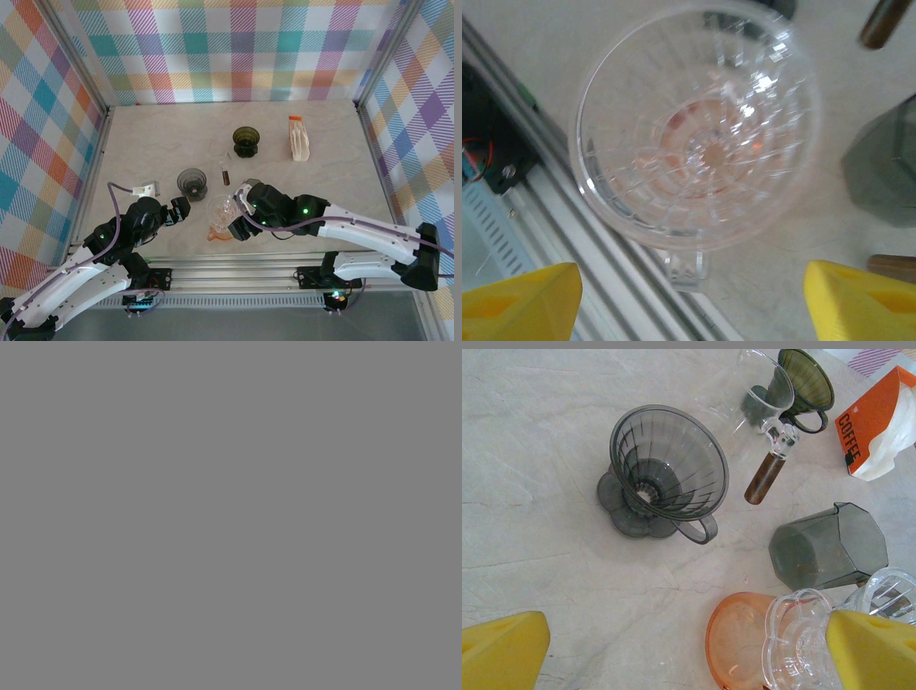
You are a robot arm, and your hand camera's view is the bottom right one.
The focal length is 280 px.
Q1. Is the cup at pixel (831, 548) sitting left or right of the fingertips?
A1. right

